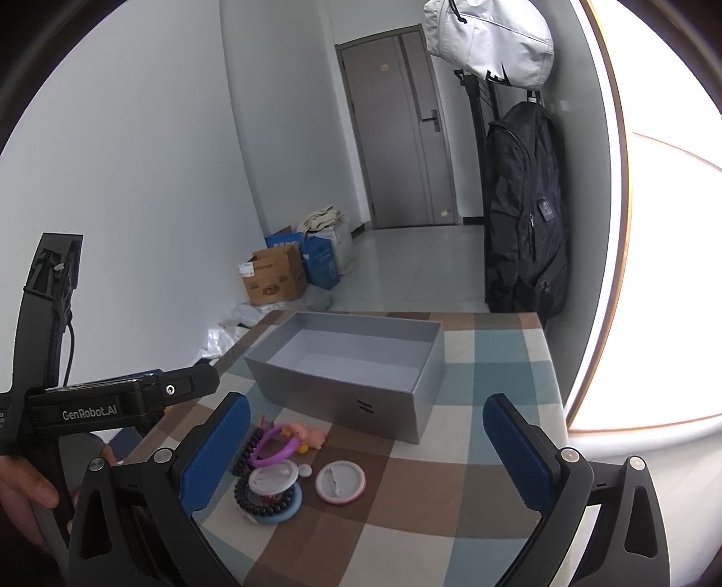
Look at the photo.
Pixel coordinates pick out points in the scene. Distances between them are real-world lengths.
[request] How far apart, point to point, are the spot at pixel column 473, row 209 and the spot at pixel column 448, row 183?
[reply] Around 0.328 meters.
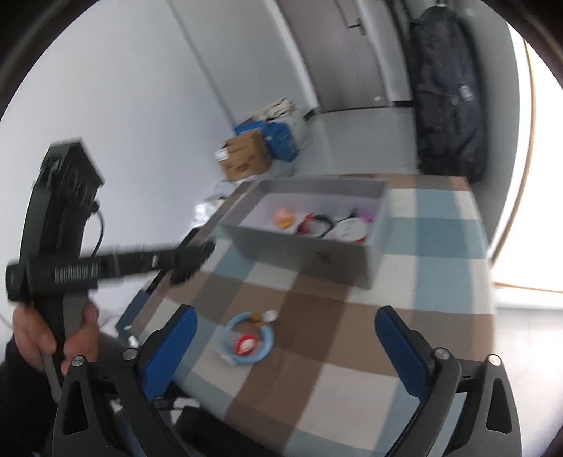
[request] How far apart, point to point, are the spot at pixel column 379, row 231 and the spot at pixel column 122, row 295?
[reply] Around 1.113 meters.
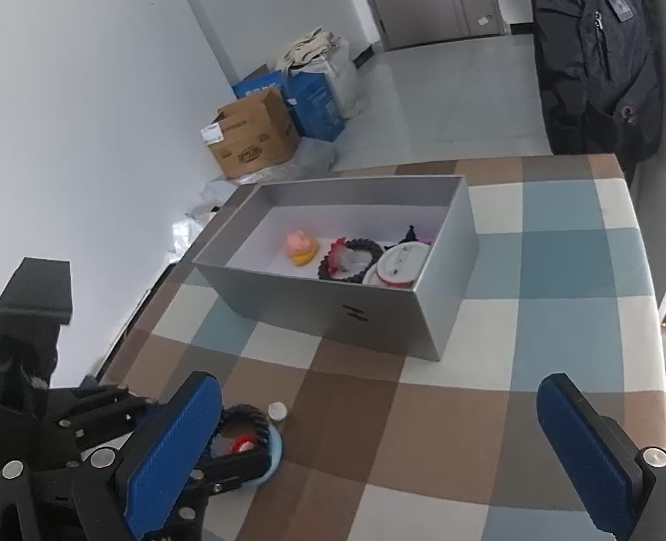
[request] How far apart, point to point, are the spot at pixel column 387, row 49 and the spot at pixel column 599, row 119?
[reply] Around 2.435 meters.
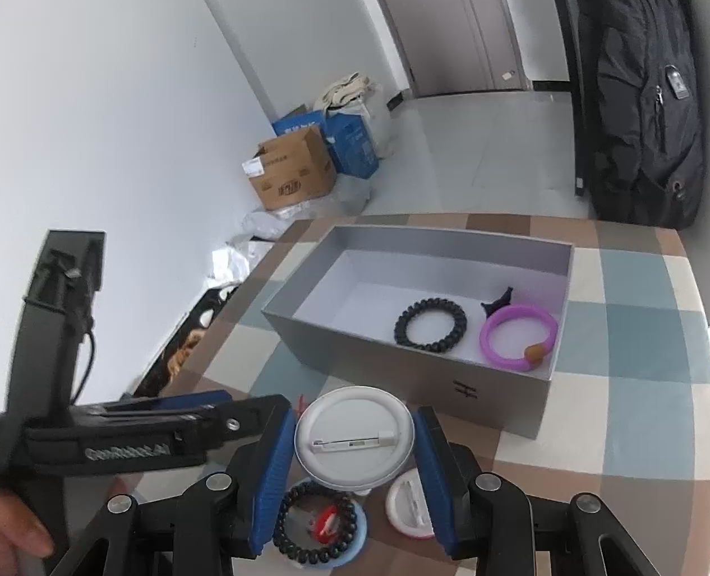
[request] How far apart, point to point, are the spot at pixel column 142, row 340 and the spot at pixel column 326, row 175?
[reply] Around 0.835 meters.
